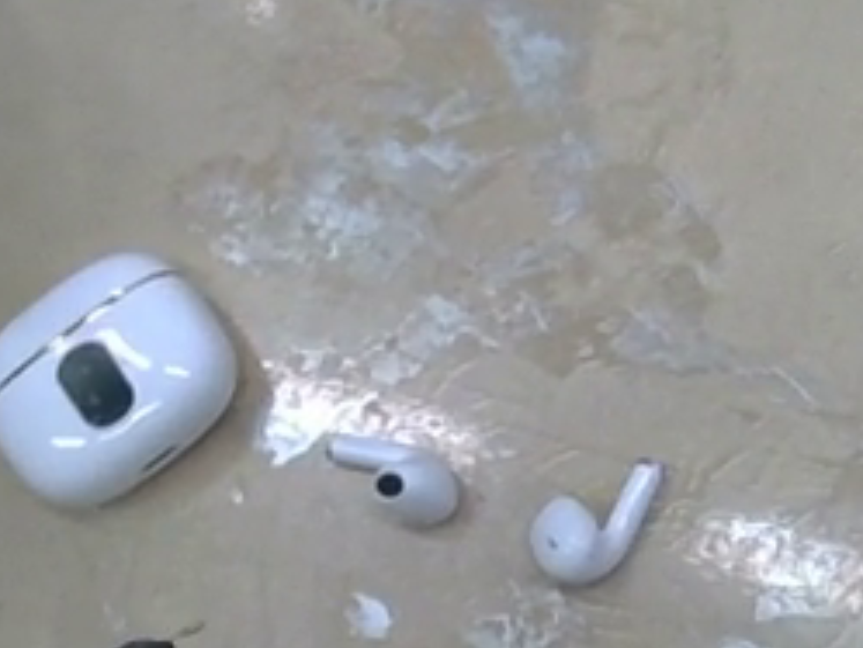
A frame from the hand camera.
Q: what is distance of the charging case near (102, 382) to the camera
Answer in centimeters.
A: 28.0 centimeters.
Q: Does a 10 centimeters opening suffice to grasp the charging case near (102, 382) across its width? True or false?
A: True.
